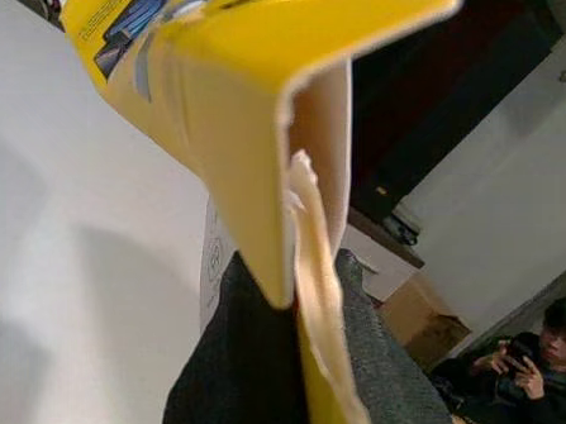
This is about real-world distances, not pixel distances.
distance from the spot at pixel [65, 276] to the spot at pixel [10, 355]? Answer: 6.8 cm
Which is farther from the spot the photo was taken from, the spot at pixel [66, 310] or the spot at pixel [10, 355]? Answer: the spot at pixel [66, 310]
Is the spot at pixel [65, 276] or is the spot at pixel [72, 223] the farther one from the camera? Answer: the spot at pixel [72, 223]
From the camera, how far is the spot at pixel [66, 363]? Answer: 23.7 cm
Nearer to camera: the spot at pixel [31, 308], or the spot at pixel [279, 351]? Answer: the spot at pixel [279, 351]
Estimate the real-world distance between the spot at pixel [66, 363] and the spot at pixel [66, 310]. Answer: 3.5 cm
